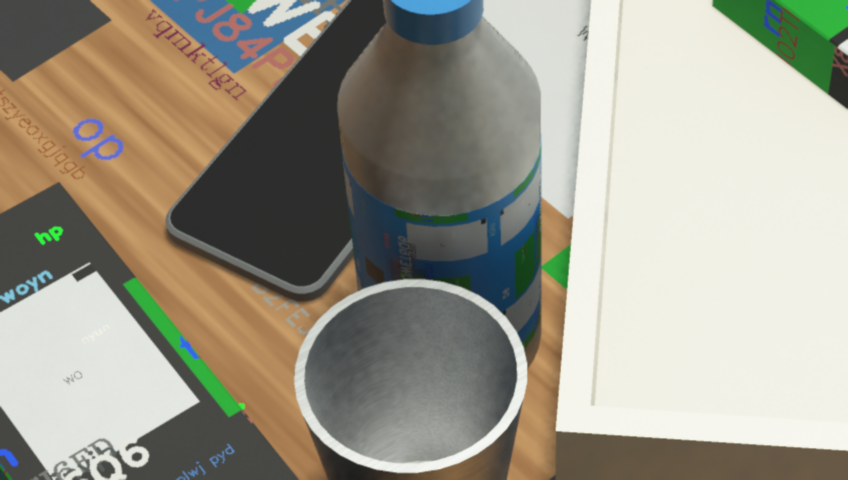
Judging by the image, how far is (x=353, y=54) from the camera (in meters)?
0.853

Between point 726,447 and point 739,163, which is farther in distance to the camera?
point 739,163

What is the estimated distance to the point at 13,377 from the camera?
690 mm

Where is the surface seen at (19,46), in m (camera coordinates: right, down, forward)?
(-0.164, -0.078, 0.874)

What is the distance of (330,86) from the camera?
0.843m

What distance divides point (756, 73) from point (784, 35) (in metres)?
0.019

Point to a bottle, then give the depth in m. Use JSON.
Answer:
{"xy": [446, 159], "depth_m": 0.658}

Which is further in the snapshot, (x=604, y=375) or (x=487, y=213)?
(x=604, y=375)

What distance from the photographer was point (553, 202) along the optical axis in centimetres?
81.3

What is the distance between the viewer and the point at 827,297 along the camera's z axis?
2.548 ft

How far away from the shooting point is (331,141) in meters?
0.825

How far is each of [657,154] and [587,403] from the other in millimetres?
179

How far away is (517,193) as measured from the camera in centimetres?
68.3

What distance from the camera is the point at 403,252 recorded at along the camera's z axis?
69.4 centimetres

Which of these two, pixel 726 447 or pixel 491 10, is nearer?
pixel 726 447

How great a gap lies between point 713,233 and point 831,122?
0.236 feet

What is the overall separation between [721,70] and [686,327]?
0.125 meters

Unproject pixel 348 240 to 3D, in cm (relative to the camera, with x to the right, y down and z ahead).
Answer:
(-2.8, 0.0, 79.6)
